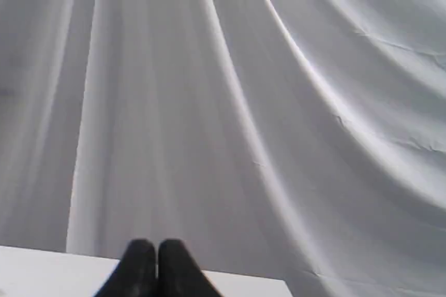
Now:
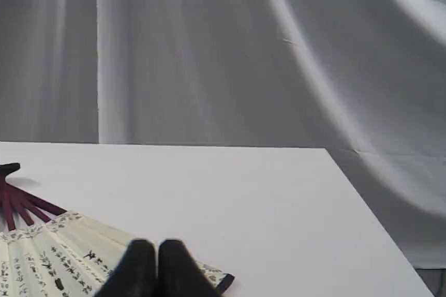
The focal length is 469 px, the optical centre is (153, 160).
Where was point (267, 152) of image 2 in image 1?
[230, 280]
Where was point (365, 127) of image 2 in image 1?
[325, 251]
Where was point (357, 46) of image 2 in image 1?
[320, 175]
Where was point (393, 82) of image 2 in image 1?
[352, 211]
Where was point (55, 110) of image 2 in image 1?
[27, 203]
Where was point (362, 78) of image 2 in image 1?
[324, 204]
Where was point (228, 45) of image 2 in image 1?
[202, 160]
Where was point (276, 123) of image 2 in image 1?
[242, 238]
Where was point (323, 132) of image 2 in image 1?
[285, 251]
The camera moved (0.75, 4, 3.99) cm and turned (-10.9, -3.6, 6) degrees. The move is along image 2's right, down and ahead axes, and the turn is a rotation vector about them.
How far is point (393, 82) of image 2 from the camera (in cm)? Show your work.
Same point in image 1: (352, 211)
Lens distortion: small
Without the rotation = (352, 211) rotated by (10.9, 3.6, -6) degrees = (388, 98)
Disparity in y = 98 - 82 = 16 px
Pixels from centre = 98 - 160 = -62 px
Depth = (focal length × move down - pixels from centre × move ahead) / disparity = (469 × 4 - (-62) × 3.99) / 16 = (1876 - (-247.38)) / 16 = 2123.38 / 16 = 132.7 cm
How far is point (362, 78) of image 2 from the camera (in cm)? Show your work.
Same point in image 1: (324, 204)
Lens distortion: small
Without the rotation = (324, 204) rotated by (10.9, 3.6, -6) degrees = (358, 94)
Disparity in y = 94 - 78 = 16 px
Pixels from centre = 94 - 160 = -66 px
Depth = (focal length × move down - pixels from centre × move ahead) / disparity = (469 × 4 - (-66) × 3.99) / 16 = (1876 - (-263.34)) / 16 = 2139.34 / 16 = 133.7 cm
